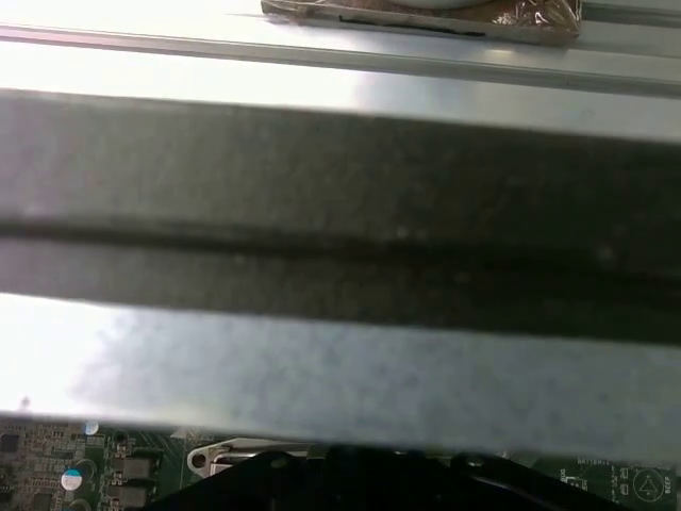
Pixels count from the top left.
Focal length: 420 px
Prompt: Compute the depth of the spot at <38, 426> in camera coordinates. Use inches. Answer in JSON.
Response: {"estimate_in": 6}

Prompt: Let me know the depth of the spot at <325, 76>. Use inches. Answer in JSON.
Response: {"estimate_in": 8}

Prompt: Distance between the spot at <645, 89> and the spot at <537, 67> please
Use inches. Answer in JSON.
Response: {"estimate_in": 2}

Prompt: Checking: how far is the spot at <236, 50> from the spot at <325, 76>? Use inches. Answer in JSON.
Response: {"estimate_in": 2}

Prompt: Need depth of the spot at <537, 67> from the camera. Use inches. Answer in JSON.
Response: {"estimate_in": 8}

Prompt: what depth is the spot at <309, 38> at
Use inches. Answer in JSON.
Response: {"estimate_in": 8}

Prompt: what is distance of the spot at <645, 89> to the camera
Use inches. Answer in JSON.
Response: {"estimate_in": 8}

